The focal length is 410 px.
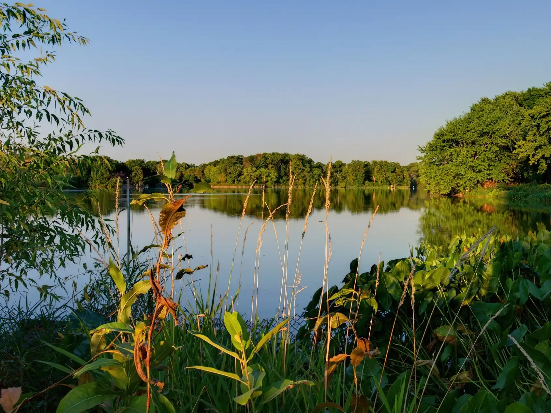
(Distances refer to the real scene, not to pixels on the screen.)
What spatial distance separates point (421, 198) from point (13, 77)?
112 feet

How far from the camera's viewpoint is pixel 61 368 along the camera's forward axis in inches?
36.2

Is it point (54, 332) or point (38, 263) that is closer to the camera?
point (54, 332)

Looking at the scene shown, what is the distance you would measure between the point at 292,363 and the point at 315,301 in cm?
57

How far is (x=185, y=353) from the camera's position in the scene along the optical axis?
69.1 inches

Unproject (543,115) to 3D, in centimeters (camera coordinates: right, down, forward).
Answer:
(1712, -582, 2584)

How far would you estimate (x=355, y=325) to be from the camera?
2286 millimetres

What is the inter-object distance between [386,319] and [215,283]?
1058 millimetres

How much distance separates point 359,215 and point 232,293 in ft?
43.7

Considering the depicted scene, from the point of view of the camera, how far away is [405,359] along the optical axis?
2.57 m

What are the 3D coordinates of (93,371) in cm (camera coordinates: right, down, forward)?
(-51, 46, 119)

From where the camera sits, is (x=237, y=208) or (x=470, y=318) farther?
(x=237, y=208)

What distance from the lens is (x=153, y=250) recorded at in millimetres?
5117

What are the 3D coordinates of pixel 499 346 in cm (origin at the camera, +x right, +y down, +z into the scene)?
(114, 72, 210)

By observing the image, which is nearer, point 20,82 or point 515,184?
point 20,82

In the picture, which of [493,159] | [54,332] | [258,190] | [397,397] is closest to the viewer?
[397,397]

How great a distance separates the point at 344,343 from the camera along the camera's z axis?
106 inches

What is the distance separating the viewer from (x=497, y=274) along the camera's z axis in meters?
2.41

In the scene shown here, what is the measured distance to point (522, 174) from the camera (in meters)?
33.2

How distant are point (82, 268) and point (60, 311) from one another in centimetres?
239

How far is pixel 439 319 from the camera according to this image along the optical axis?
250cm

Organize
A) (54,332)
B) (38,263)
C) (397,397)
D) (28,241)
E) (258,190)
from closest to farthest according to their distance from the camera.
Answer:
(397,397) < (54,332) < (28,241) < (38,263) < (258,190)

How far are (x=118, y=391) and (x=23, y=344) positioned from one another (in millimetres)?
1714
